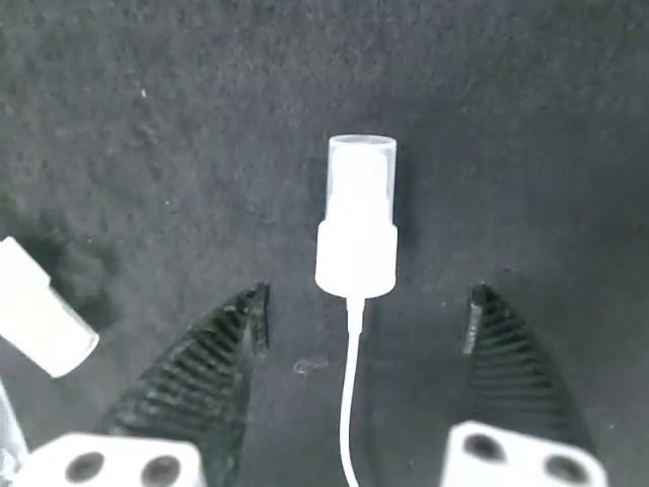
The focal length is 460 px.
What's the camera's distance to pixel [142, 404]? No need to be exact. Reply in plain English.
3 inches, roughly.
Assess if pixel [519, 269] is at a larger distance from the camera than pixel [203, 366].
Yes
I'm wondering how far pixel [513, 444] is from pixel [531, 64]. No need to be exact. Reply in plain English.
About 4 inches apart.
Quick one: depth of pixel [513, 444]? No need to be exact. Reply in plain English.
I'd estimate 3 inches.
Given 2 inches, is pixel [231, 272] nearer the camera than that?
No
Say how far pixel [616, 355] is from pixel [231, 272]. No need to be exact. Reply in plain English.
I get 5 inches.
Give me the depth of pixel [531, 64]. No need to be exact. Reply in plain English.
Around 5 inches.
